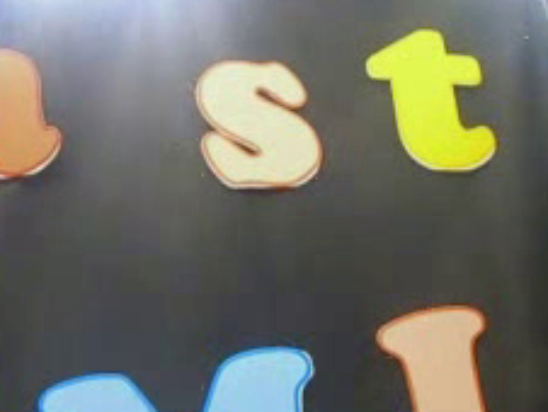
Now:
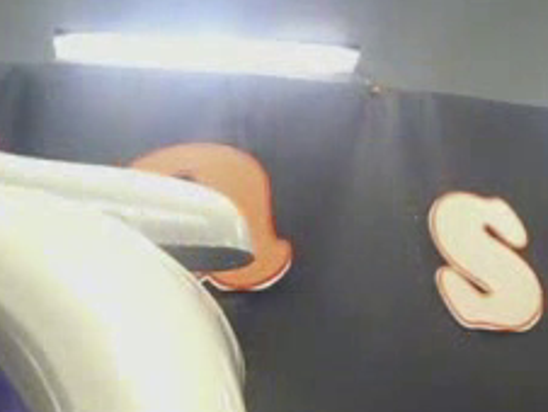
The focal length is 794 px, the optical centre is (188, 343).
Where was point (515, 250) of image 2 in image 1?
[291, 110]
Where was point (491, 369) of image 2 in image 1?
[266, 225]
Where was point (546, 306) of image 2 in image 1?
[325, 161]
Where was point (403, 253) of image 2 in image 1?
[171, 124]
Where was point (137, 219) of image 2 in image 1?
out of view
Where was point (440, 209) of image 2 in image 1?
[209, 80]
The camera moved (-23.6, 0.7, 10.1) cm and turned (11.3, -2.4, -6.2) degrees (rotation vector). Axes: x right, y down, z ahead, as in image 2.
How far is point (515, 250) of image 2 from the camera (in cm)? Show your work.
Match in image 1: (291, 110)
Lens distortion: too large to triangulate
Depth by eye ≈ 103.6 cm
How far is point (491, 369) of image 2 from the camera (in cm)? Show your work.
Match in image 1: (266, 225)
Lens distortion: too large to triangulate
Depth by eye ≈ 96.5 cm
